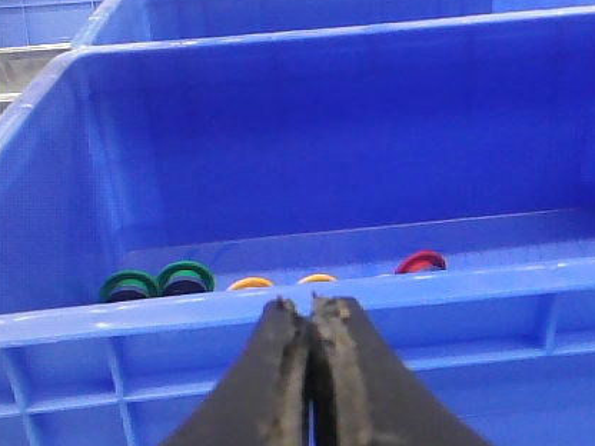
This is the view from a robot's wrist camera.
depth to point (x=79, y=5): 58 in
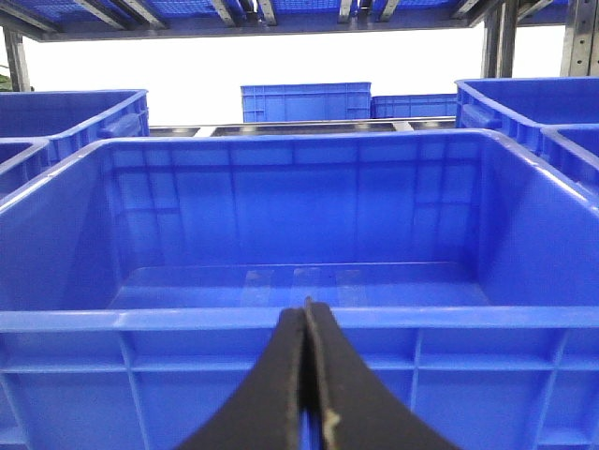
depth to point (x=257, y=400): 3 in
